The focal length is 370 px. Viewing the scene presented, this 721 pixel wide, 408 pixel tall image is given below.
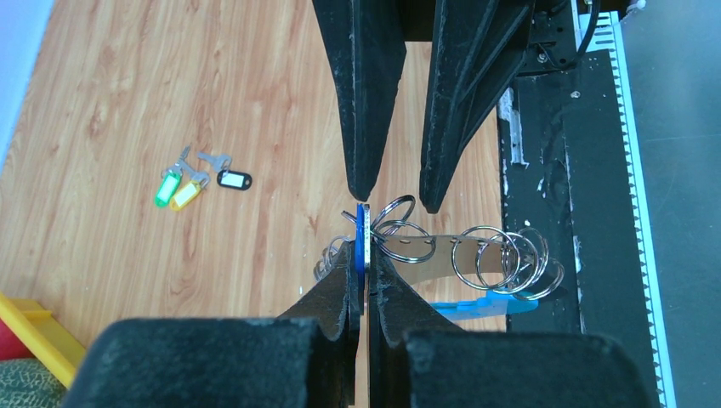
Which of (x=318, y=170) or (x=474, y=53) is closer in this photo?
(x=474, y=53)

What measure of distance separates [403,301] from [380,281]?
0.013 meters

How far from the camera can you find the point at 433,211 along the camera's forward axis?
13.0cm

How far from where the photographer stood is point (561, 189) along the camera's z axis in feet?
1.211

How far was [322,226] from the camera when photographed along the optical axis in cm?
41.5

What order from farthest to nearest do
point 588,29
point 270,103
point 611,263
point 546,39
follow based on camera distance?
point 270,103 > point 546,39 > point 588,29 > point 611,263

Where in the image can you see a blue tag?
(484,304)

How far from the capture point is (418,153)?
16.28 inches

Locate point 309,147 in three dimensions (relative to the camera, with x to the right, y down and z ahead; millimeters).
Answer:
(-69, -72, 445)

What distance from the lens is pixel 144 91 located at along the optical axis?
0.524 m

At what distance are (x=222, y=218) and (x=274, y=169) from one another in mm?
87

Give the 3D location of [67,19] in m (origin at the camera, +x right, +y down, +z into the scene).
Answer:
(-0.494, -0.311, 0.600)

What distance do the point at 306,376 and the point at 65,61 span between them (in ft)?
2.499

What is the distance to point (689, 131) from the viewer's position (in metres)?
0.356

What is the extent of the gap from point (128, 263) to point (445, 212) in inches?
15.44

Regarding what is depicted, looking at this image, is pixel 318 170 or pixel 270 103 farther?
pixel 270 103

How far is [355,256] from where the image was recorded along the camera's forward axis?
12.5 cm

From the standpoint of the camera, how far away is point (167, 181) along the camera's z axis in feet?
1.534
